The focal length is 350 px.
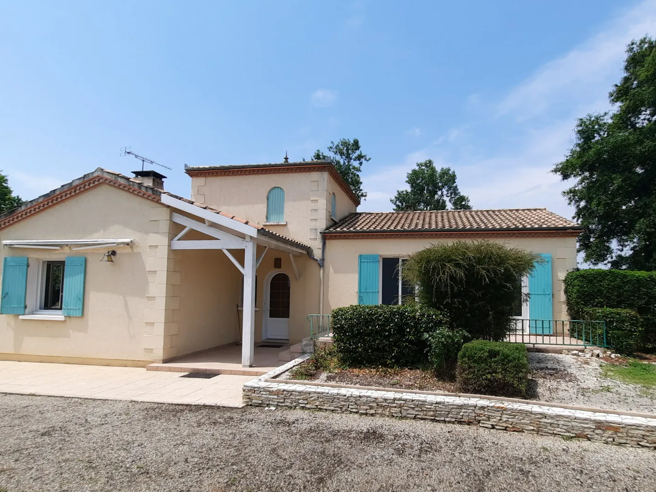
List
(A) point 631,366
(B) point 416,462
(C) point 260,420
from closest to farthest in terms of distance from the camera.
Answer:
1. (B) point 416,462
2. (C) point 260,420
3. (A) point 631,366

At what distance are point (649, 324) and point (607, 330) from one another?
1557 millimetres

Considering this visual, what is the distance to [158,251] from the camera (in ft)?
28.8

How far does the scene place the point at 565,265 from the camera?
9.78 meters

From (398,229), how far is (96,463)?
901 cm

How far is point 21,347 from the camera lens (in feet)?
30.9

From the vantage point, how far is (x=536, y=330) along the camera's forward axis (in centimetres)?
956

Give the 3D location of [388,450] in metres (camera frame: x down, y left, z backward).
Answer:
(2.48, -0.75, -4.06)

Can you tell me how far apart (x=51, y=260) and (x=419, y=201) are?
2807 centimetres

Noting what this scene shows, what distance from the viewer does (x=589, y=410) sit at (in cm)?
435

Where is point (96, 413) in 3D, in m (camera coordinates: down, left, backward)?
(2.59, 3.49, -5.58)

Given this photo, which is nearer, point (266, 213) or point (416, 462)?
point (416, 462)

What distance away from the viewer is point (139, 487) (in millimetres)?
3422

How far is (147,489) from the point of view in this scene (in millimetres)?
3381

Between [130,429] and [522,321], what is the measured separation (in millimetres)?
8095

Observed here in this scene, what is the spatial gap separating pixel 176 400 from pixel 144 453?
6.59ft

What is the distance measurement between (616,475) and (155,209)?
959 centimetres

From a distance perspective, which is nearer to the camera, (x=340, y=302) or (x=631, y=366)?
(x=631, y=366)

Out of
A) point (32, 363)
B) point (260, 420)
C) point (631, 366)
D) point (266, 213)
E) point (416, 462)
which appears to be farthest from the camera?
point (266, 213)

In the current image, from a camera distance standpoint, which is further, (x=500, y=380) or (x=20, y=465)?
(x=500, y=380)

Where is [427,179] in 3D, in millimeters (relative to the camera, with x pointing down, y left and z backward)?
(-5989, -9494, -32737)

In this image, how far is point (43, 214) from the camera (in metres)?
9.77

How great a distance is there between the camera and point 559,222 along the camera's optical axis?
1035cm
